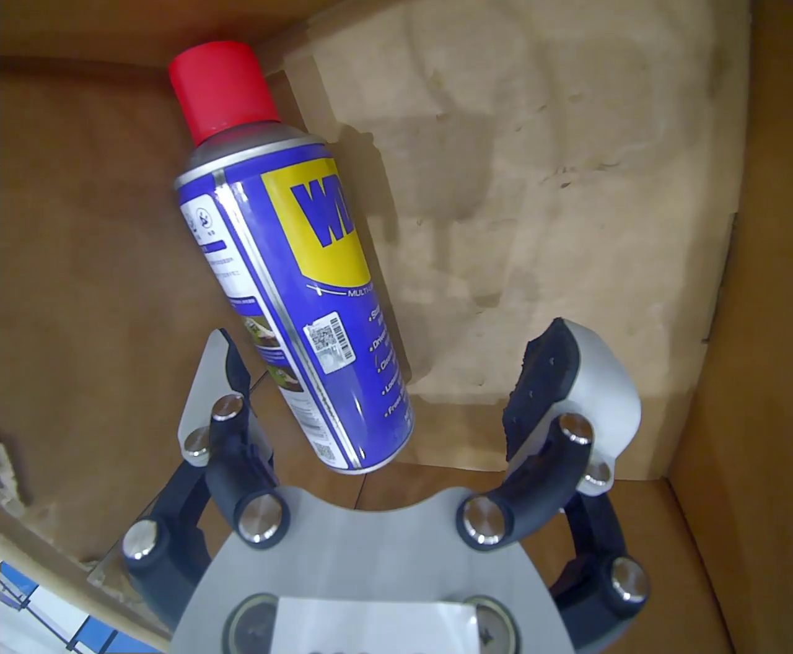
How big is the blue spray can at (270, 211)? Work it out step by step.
Physical span ≈ 18.9 cm
Edge pixels: (189, 49), (393, 457)
Span in pixels = √((393 - 189)² + (457 - 49)²) = 456 px
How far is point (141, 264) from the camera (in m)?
0.10
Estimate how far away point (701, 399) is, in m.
0.14
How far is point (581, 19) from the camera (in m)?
0.09
